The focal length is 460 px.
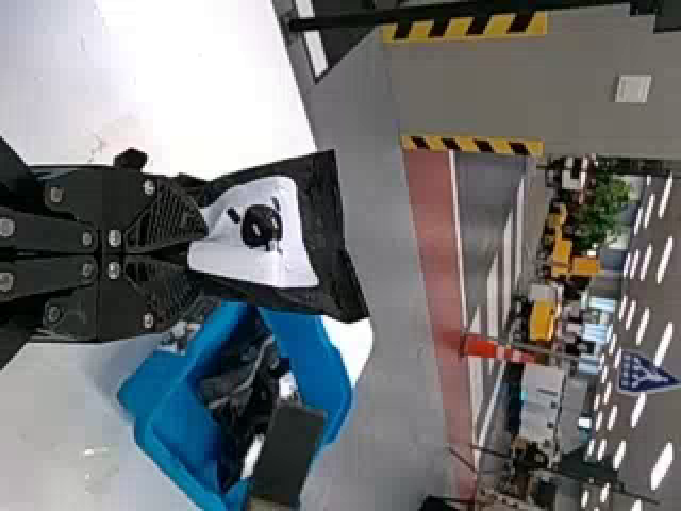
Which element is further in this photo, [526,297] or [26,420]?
[526,297]

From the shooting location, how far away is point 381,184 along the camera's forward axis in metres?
2.62

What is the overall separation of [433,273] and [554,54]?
2.02 metres

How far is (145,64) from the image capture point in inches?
15.11

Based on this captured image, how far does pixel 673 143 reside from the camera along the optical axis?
205.4cm

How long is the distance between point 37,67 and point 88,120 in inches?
1.83

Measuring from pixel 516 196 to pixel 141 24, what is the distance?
6.71 m

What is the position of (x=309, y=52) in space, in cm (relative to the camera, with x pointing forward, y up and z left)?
(184.4, 81.8, 12.3)

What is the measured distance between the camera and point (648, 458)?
6.12 m

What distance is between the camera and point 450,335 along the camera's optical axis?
442.7 centimetres

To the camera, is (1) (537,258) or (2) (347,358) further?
(1) (537,258)

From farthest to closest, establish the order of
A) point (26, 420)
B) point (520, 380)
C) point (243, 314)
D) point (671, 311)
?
point (520, 380)
point (671, 311)
point (243, 314)
point (26, 420)

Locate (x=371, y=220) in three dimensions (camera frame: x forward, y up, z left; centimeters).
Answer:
(258.6, 19.7, -17.5)

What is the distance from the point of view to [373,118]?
7.863 ft

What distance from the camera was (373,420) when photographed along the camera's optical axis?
3.09 metres

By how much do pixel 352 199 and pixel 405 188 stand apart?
0.70 m

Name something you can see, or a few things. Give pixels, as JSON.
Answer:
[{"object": "pouch", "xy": [324, 241]}]

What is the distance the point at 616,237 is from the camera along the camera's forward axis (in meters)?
9.54
